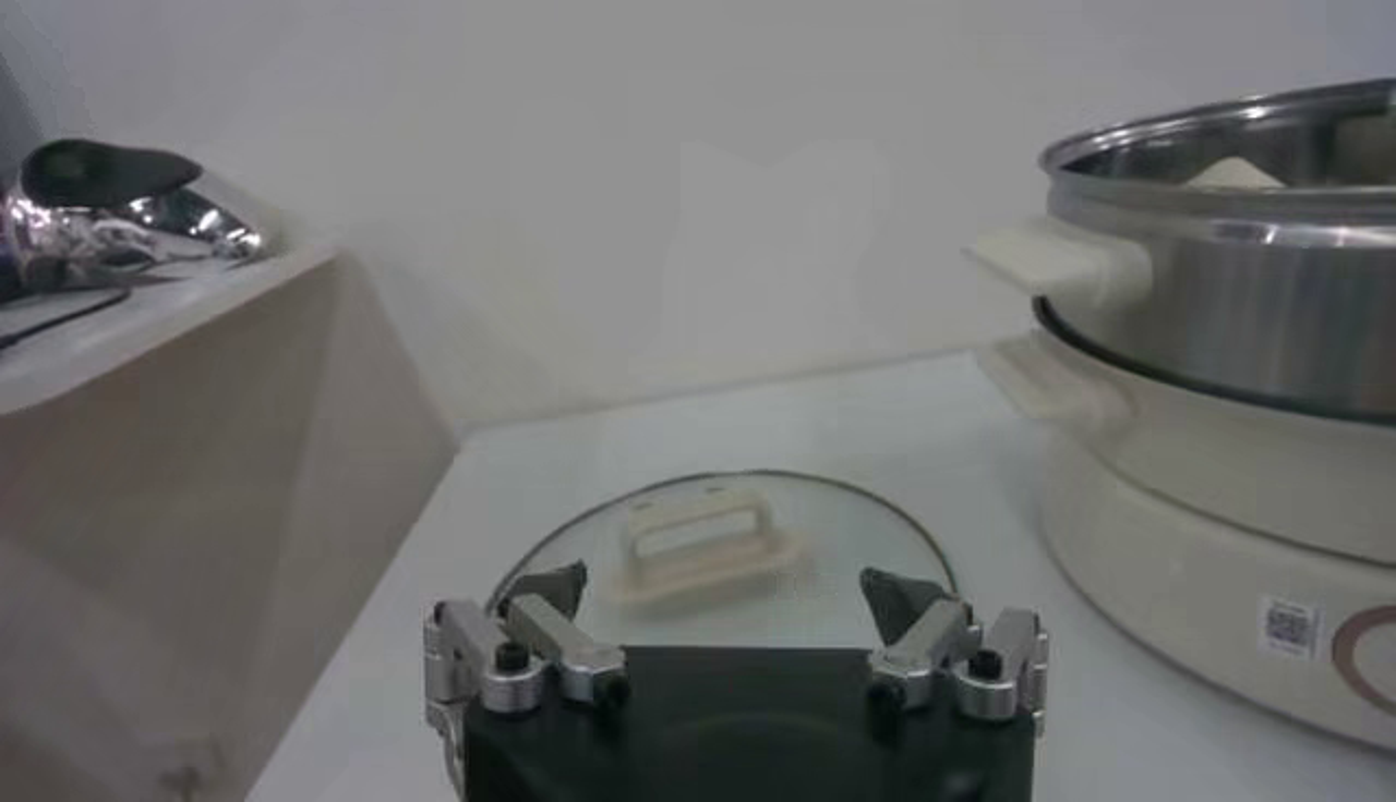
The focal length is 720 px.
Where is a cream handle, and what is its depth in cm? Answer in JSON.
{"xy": [1058, 260], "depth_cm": 28.6}
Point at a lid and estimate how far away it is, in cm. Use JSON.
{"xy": [725, 554], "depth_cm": 40.8}
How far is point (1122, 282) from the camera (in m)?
0.272
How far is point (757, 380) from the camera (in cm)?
69.1
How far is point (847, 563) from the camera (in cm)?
43.6
